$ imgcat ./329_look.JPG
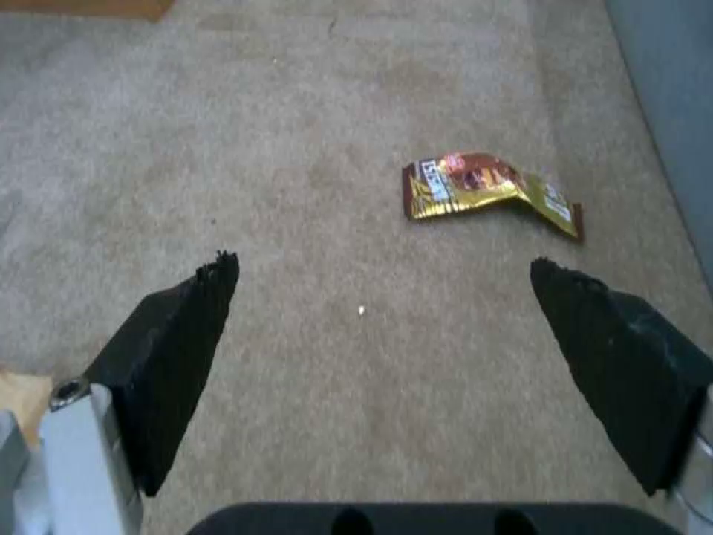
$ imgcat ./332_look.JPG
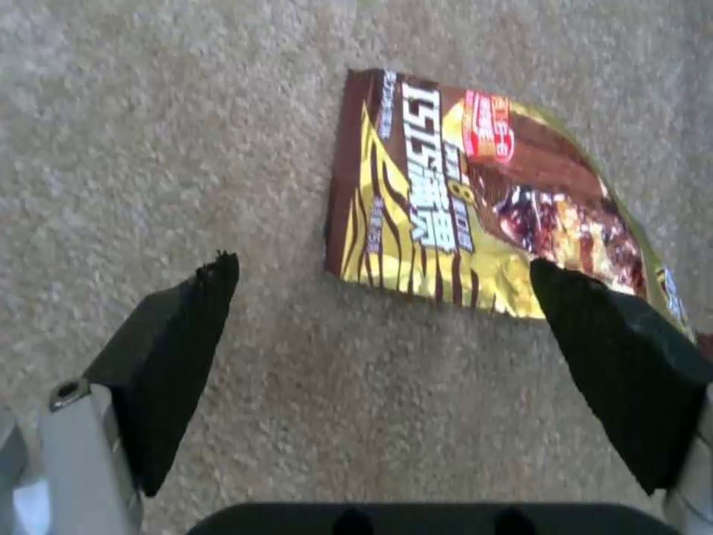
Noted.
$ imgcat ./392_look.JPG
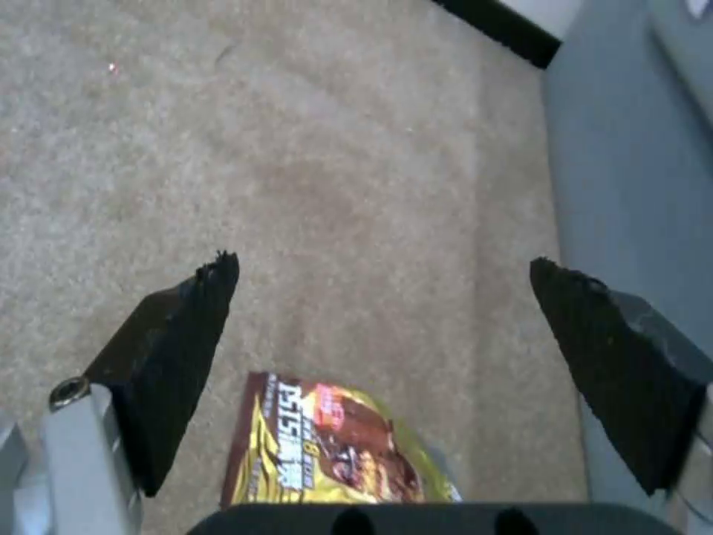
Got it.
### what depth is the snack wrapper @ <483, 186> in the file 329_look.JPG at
410 millimetres

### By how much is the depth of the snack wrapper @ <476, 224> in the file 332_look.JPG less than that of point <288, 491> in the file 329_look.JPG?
149 millimetres

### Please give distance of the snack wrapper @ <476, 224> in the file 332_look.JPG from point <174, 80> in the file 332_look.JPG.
130 millimetres

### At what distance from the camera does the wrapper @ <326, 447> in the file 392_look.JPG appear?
259 millimetres

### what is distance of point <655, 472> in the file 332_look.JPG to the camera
79 millimetres

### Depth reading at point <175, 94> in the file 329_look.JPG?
577 millimetres

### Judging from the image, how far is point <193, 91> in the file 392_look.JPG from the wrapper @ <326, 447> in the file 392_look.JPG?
319 millimetres

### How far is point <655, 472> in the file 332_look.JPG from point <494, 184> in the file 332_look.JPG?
96 millimetres

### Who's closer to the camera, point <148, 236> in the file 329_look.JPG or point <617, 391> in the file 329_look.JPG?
point <617, 391> in the file 329_look.JPG

